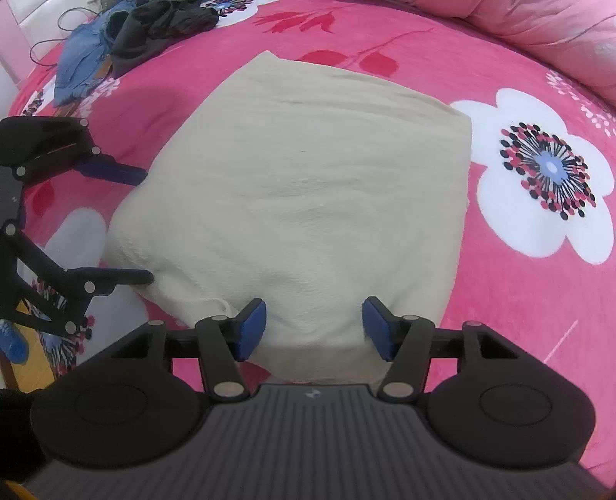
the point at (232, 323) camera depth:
10.0 cm.
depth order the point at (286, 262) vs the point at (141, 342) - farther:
The point at (286, 262).
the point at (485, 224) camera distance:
19.7 cm.
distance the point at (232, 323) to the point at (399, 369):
6.1 cm.
